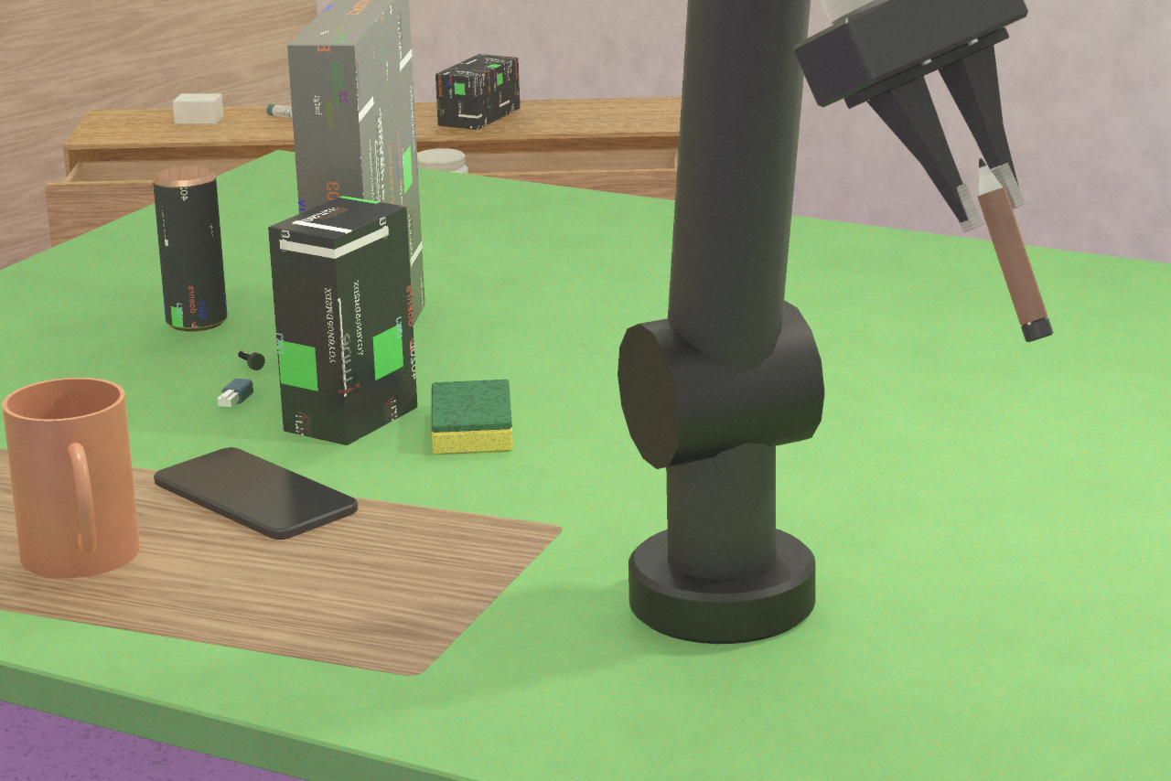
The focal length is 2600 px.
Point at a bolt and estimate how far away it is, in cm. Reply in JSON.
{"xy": [252, 359], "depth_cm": 212.4}
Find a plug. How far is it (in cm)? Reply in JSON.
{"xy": [235, 392], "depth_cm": 205.5}
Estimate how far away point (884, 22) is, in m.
1.251
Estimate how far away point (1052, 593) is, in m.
1.693
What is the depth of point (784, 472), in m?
1.897
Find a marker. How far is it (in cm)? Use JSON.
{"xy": [1013, 256], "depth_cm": 129.1}
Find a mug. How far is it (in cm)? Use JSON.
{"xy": [71, 476], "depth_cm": 173.3}
